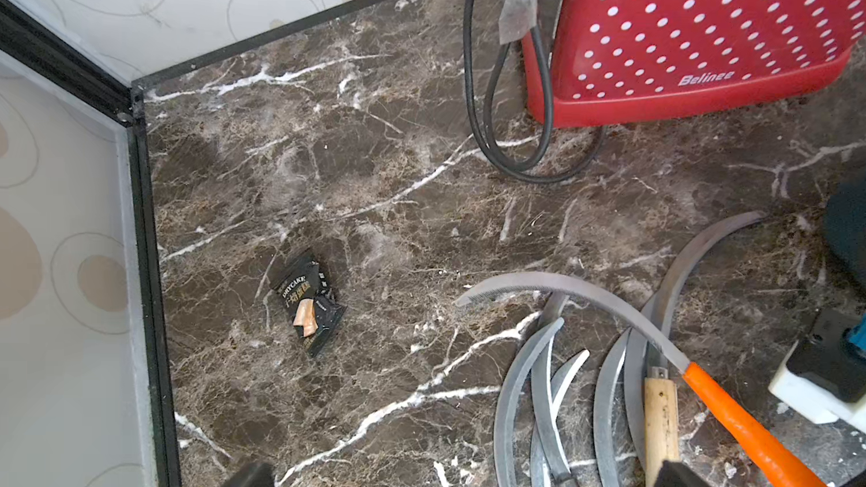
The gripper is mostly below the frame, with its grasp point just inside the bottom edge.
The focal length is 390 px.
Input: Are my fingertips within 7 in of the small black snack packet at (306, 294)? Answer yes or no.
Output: No.
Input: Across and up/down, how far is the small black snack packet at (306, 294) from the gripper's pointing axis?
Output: Left by 5.5 in and down by 3.6 in.
